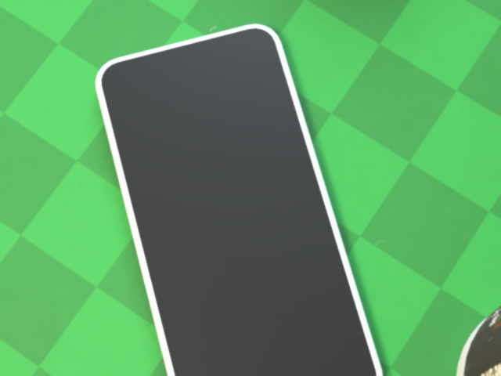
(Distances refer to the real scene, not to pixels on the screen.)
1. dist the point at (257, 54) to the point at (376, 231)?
Around 8.1 cm, point to point.
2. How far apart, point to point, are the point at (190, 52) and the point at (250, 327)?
I get 10.7 cm.
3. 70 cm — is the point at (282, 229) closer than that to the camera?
yes
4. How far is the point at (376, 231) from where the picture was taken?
40.0 cm or so.
